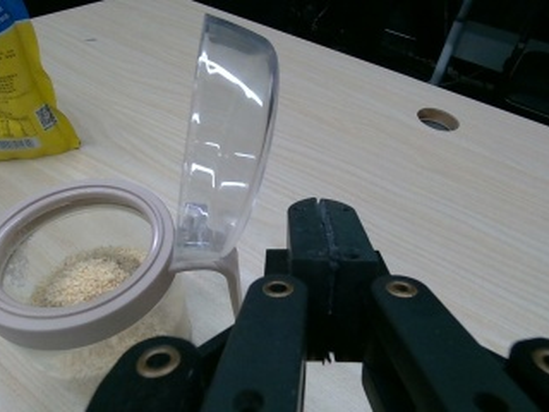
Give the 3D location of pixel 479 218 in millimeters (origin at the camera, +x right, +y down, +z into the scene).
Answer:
(182, 11, 324)

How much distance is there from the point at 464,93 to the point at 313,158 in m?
1.620

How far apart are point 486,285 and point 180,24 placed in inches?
20.88

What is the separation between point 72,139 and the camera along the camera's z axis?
0.334 m

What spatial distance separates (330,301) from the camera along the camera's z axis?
83mm

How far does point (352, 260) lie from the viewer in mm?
82

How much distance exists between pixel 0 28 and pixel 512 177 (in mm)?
450

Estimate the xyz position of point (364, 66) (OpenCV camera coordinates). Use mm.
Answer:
(127, -197, 520)

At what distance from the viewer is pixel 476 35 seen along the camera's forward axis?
1434 mm

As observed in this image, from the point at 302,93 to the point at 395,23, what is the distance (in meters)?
1.653

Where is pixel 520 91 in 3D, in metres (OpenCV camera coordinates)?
(0.671, -0.310, 0.987)

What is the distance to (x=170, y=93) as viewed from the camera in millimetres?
423

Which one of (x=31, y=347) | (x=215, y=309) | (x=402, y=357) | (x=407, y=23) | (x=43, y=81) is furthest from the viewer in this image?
(x=407, y=23)

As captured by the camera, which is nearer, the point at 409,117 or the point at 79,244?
the point at 79,244

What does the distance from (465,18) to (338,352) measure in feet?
5.507

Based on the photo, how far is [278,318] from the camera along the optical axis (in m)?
0.065

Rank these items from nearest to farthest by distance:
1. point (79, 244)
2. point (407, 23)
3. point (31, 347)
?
1. point (31, 347)
2. point (79, 244)
3. point (407, 23)

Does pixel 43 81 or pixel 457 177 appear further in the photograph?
pixel 457 177

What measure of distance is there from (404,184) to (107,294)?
0.283m

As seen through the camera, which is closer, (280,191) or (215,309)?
(215,309)

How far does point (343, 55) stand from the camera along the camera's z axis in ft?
1.765

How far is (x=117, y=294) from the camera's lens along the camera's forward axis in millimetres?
144

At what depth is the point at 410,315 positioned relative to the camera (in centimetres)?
6.5
